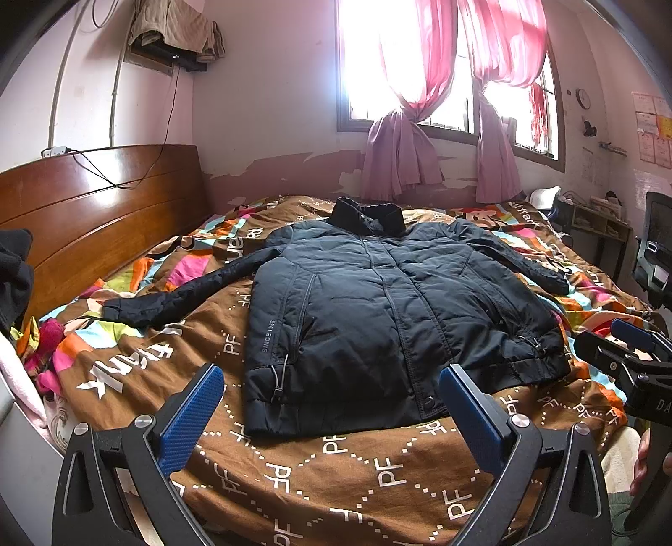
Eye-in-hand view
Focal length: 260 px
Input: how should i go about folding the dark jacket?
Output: lay the sleeves in across the front first, then fold the jacket up from the bottom hem.
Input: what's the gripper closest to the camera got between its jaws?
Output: it isn't gripping anything; its blue-padded jaws are open.
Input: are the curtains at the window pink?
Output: yes, they're pink
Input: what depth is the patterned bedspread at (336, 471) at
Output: around 19.9 cm
